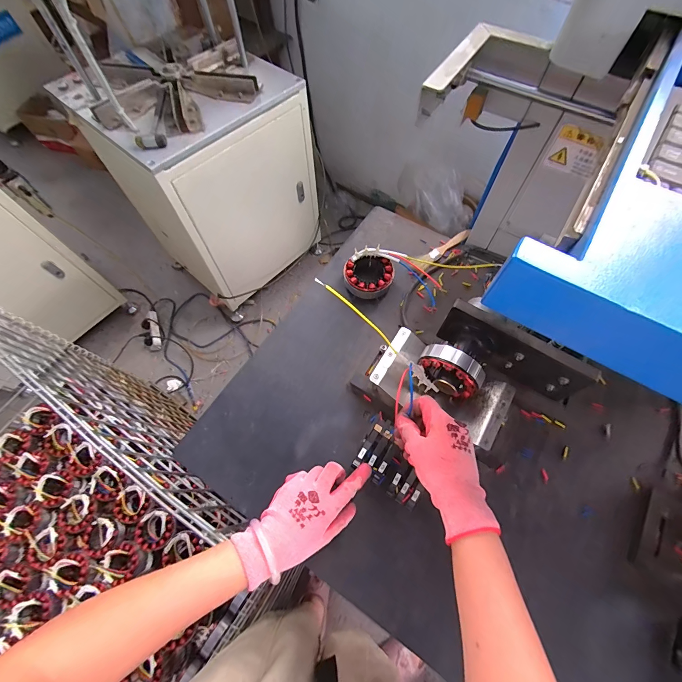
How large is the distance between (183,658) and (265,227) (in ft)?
4.07

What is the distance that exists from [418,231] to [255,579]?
607mm

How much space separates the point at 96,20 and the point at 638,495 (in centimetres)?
263.0

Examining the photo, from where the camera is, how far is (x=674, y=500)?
1.435 feet

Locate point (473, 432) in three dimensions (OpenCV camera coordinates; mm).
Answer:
(176, 122, 440)

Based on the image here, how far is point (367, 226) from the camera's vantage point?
25.85 inches

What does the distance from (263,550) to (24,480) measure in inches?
34.14

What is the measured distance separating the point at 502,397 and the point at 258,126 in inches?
38.58

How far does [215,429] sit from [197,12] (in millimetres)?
1481

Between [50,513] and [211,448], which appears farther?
[50,513]

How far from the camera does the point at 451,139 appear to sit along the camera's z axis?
3.665ft

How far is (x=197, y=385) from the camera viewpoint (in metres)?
1.36

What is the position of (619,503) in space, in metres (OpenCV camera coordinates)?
(0.383, 0.224, 0.453)

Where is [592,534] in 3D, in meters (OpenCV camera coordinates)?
(0.338, 0.260, 0.444)

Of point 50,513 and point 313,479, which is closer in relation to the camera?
point 313,479

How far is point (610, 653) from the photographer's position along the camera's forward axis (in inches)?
15.49

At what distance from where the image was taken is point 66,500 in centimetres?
81.9

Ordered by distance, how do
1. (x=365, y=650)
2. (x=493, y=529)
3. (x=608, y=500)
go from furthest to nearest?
(x=365, y=650), (x=608, y=500), (x=493, y=529)

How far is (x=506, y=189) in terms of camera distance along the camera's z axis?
1.693ft

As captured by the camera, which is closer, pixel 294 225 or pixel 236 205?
pixel 236 205

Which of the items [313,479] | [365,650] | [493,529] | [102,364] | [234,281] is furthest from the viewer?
[234,281]

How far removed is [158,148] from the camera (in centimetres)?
85.0

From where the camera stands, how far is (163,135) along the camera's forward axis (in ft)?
2.73
